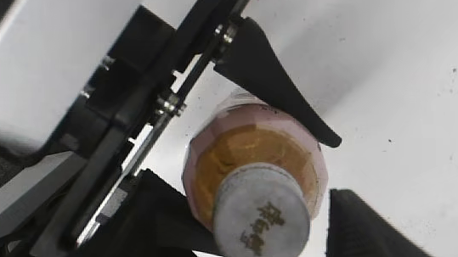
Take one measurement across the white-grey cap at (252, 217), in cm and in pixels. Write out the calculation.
True span ≈ 2.9 cm
Edge pixels: (213, 217), (309, 217)
Apparent span = 309 − 213 = 96 px
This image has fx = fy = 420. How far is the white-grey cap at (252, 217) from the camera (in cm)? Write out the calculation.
Depth = focal length × true span ÷ apparent span = 420 × 2.9 ÷ 96 = 12.7 cm
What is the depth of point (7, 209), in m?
0.696
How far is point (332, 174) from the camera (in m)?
0.344
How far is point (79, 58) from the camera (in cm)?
10.0
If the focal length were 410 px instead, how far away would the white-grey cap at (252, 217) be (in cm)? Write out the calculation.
Depth = focal length × true span ÷ apparent span = 410 × 2.9 ÷ 96 = 12.4 cm
